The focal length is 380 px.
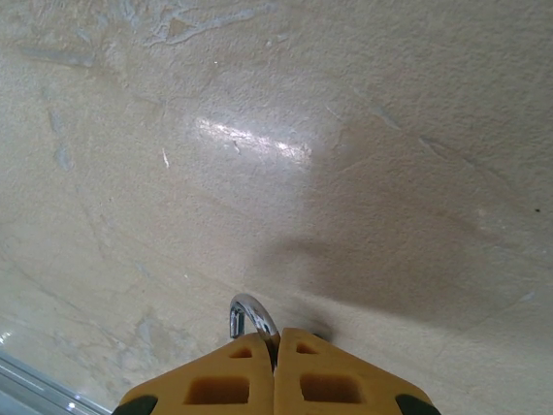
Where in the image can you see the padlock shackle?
[253, 317]

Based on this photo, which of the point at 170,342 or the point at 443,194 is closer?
the point at 443,194

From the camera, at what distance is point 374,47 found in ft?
0.22

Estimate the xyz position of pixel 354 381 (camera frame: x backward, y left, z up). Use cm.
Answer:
(-7.0, -1.5, -3.2)

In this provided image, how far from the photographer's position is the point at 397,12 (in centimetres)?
6.2

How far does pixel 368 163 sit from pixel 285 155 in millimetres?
18

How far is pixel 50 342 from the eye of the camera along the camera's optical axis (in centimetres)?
20.6

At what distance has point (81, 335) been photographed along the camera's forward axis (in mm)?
184

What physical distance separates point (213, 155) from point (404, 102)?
4.5cm

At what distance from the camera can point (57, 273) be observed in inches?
6.24

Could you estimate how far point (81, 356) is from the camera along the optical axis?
0.650 feet

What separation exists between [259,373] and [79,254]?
0.337ft

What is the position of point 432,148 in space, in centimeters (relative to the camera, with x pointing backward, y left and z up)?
(-7.1, -2.9, 1.1)

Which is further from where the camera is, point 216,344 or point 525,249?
point 216,344

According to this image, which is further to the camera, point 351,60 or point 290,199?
point 290,199

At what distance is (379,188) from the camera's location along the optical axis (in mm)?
80

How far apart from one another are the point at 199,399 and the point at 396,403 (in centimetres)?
3.6

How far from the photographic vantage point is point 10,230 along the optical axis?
0.508 ft
